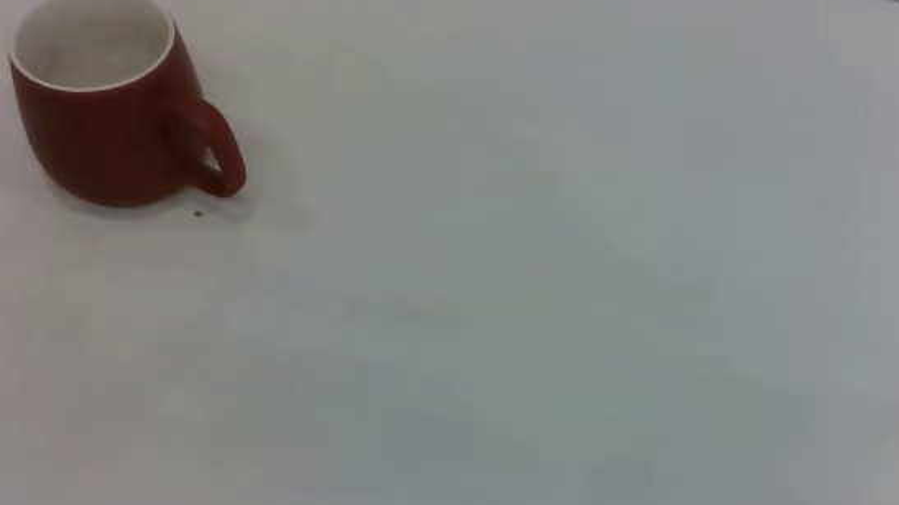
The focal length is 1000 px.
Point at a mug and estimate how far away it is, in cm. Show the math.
Pixel: (119, 120)
Endpoints: (34, 151), (194, 70)
Span in pixels = sqrt((194 - 34)**2 + (151 - 70)**2) = 179 px
Real span ~ 9.4 cm
Distance = focal length * real span / span in pixels = 1000 * 9.4 / 179 = 52.5 cm
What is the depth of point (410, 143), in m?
0.609
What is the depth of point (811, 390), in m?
0.543
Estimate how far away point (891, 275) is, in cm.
58.9
